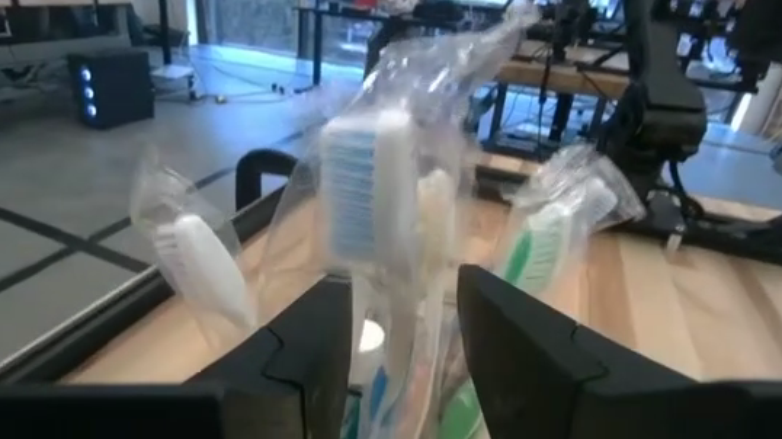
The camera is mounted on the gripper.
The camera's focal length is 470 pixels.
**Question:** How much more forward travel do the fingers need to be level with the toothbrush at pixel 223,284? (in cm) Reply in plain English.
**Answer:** The gripper's remaining advance to be level with the toothbrush at pixel 223,284 is 1.7 cm.

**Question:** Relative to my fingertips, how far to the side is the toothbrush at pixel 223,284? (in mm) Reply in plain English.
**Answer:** Relative to the jaws, the side-to-side position of the toothbrush at pixel 223,284 is 50 mm to the left.

